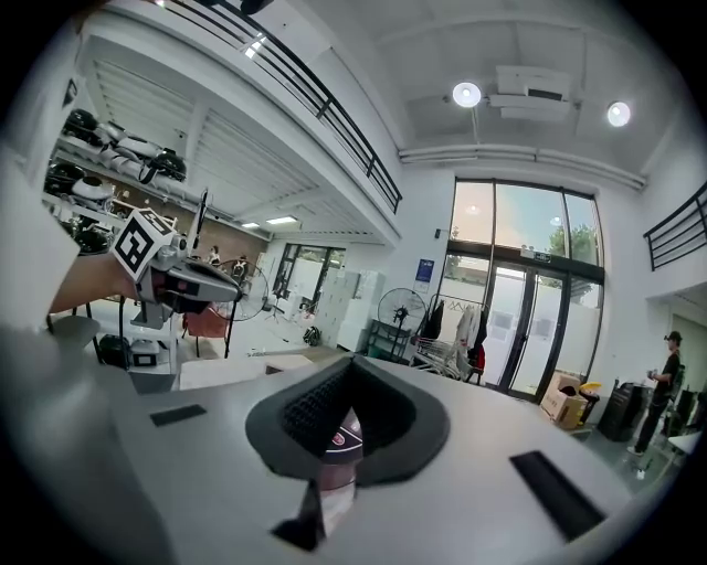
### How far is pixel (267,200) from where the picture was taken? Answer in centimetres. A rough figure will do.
Pixel (267,200) sits about 338 centimetres away.

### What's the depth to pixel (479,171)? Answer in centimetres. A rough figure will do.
About 298 centimetres from the camera.

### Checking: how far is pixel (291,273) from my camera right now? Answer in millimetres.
Looks like 5526 millimetres.

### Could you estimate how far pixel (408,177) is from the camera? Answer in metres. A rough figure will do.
I'd estimate 3.92 metres.

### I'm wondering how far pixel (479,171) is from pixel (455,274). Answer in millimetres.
I'd say 2575 millimetres.

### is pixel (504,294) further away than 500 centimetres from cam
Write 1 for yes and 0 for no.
0

